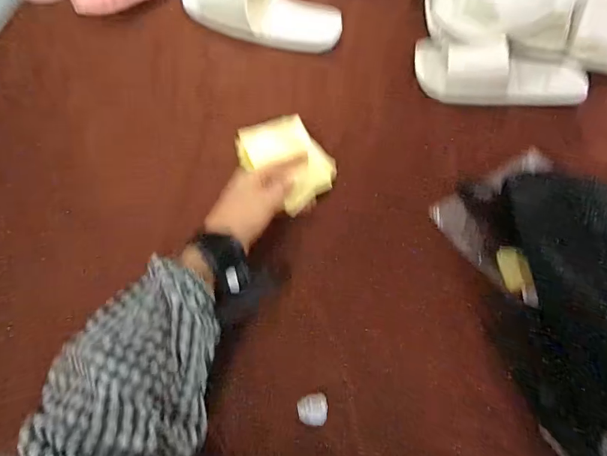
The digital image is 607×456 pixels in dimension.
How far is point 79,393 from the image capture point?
33.1 cm

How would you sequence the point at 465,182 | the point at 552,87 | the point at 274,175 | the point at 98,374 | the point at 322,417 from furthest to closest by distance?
the point at 552,87, the point at 465,182, the point at 274,175, the point at 322,417, the point at 98,374

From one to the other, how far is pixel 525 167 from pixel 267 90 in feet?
1.142

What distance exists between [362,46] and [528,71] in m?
0.234

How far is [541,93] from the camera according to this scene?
0.581 m

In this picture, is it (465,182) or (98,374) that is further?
(465,182)

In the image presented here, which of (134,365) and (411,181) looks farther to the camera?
(411,181)

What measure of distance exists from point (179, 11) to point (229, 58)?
0.409 feet

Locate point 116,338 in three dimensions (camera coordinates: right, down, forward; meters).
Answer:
(-0.151, 0.089, 0.342)

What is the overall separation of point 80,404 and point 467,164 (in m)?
0.472

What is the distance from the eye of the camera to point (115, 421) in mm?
320

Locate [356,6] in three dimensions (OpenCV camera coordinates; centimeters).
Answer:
(8.5, -35.8, 68.5)

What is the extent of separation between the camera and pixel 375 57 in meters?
0.605

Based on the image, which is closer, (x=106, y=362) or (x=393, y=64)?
(x=106, y=362)

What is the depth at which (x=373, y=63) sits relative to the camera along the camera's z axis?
0.599 m

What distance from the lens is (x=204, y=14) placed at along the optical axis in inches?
24.77

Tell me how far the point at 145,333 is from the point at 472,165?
16.18 inches

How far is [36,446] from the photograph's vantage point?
306 millimetres

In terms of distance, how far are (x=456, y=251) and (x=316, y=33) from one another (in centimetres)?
37.2

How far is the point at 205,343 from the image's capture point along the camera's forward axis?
14.40 inches

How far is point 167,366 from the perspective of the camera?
34.5 cm

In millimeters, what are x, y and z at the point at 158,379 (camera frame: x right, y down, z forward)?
(-117, 122, 341)

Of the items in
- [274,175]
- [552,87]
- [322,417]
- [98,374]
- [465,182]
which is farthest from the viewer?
[552,87]
